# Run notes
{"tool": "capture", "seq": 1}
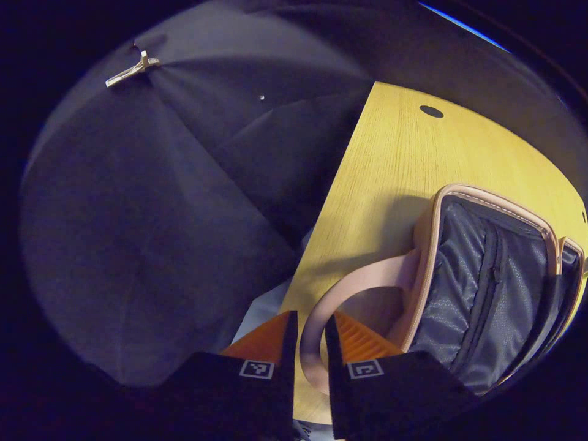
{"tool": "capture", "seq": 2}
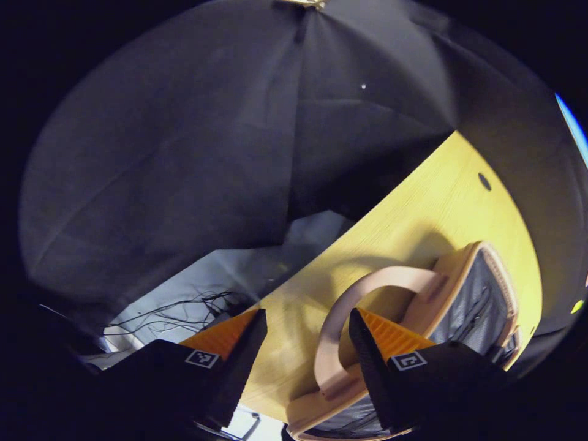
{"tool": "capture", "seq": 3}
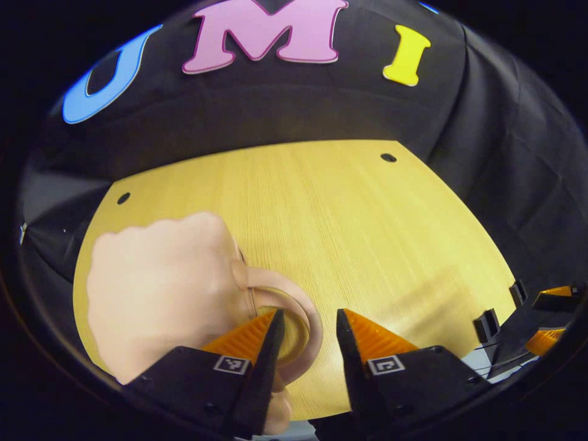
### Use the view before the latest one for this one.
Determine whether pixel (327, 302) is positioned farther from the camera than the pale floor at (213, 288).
Nope.

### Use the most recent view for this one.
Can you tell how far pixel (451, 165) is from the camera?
Pixel (451, 165) sits about 51.1 centimetres away.

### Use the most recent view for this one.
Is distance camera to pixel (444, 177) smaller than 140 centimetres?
Yep.

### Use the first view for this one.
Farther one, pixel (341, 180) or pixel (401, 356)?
Pixel (341, 180) lies farther out.

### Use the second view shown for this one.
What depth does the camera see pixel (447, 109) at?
I'd estimate 31.4 centimetres.

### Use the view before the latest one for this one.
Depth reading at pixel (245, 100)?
28.6 centimetres, roughly.

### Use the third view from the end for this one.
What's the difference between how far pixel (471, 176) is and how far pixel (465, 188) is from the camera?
Pixel (471, 176) sits 8.1 centimetres further back.

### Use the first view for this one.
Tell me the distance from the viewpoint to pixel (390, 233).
That's 20.5 centimetres.

